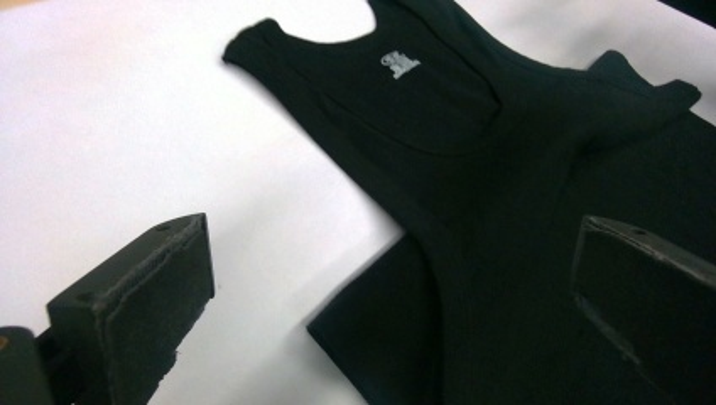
**Question:** camera to pixel <471, 140> distance pls
Measure in cm. Digits only.
**Answer:** 25.1

**Question:** camera to pixel <159, 247> distance pls
Measure in cm. Digits only.
**Answer:** 7.1

**Question:** camera to pixel <292, 304> distance pls
Measure in cm. Digits only.
**Answer:** 17.3

**Question:** camera to pixel <105, 199> distance pls
Measure in cm. Digits only.
**Answer:** 18.5

**Question:** camera to pixel <515, 125> distance pls
Measure in cm. Digits only.
**Answer:** 26.8

**Question:** camera to pixel <358, 216> distance pls
Measure in cm. Digits only.
**Answer:** 20.6

**Question:** Please tell me the depth of pixel <245, 311> as seen from the camera. Measure in cm. Digits only.
**Answer:** 16.8

**Question:** How far is pixel <515, 125> located from pixel <471, 140> (cm)? Digits only.
**Answer:** 4.3

